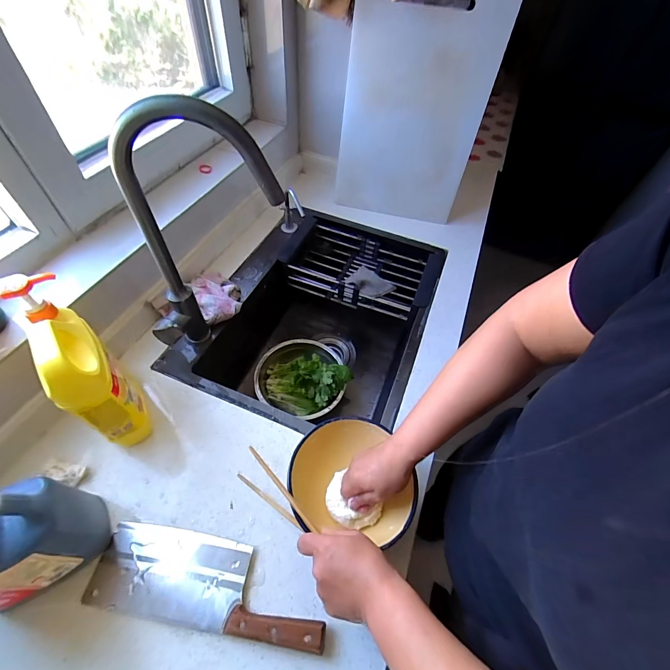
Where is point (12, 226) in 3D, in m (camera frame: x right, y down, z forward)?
(-0.512, -0.172, 0.531)

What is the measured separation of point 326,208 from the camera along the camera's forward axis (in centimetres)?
91.2

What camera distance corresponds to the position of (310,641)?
38.0 cm

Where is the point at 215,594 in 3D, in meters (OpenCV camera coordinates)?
(-0.147, 0.321, 0.414)

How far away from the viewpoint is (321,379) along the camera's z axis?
2.434 feet

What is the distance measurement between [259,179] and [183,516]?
46.4cm

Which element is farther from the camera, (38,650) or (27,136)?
(27,136)

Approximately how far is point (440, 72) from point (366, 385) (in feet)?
2.341

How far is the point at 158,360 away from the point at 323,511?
1.310ft

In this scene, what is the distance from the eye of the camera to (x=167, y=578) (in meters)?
0.424

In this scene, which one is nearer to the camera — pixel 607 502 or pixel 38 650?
pixel 607 502

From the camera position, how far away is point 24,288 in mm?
388

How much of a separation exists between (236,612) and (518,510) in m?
0.355

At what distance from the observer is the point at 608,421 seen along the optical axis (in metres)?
0.201

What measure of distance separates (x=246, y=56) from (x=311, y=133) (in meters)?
0.334

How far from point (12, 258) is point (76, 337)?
24.3cm

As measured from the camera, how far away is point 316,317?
1149 millimetres

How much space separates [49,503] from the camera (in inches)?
14.03

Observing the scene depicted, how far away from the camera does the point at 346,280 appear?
0.885m

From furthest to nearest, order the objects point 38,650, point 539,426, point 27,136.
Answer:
point 27,136, point 38,650, point 539,426

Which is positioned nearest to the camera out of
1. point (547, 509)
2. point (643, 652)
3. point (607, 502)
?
point (643, 652)

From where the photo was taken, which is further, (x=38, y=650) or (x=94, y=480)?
(x=94, y=480)

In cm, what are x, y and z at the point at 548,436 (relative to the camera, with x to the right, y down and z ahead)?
(15.0, 7.2, 23.5)
